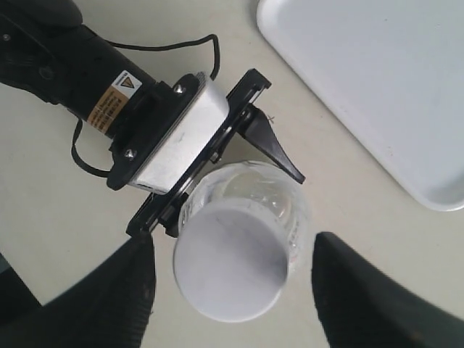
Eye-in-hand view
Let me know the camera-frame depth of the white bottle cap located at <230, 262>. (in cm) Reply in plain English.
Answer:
12 centimeters, roughly.
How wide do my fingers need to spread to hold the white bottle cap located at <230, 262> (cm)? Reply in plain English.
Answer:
Best guess: 4 centimeters.
